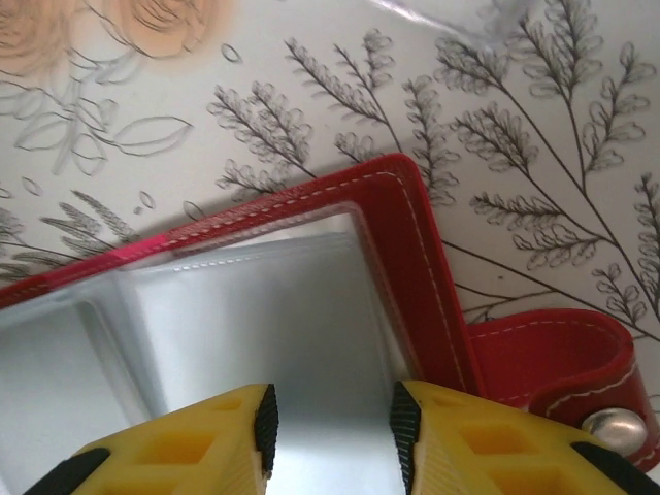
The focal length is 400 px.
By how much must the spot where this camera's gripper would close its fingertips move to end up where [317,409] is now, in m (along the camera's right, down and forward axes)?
(-0.005, 0.003, 0.003)

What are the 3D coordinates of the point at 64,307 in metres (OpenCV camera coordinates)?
(-0.071, 0.016, 0.105)

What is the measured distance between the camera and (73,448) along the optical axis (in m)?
0.12

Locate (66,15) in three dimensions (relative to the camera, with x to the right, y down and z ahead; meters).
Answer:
(-0.062, -0.054, 0.093)

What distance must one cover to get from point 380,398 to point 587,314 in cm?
4.8

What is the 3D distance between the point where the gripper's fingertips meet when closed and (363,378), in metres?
0.008

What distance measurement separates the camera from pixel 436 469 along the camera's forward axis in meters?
0.06

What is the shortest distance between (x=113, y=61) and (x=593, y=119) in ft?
0.34

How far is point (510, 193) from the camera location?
82mm

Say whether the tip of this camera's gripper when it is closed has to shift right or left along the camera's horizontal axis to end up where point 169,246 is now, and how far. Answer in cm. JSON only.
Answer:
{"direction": "left", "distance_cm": 4.1}

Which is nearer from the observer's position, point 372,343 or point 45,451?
point 372,343

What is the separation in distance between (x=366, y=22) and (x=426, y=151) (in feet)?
0.09

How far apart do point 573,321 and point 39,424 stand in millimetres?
143

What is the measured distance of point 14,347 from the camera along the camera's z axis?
0.359 ft

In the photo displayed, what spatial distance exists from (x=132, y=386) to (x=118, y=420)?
0.042 ft

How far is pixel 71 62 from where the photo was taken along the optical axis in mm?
95

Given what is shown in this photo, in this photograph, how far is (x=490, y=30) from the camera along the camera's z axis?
2.99 inches

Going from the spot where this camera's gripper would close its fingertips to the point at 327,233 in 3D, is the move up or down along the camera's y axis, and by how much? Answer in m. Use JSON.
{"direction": "up", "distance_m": 0.038}

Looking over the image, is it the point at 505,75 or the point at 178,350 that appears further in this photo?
the point at 178,350

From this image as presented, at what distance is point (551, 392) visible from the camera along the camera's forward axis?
7.5 cm

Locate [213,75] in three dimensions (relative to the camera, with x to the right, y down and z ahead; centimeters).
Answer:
(-2.6, -3.8, 8.9)

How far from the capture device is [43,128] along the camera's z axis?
0.10 m

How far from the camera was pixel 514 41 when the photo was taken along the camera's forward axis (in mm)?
76

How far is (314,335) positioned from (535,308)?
4.8 centimetres

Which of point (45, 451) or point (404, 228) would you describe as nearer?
point (404, 228)
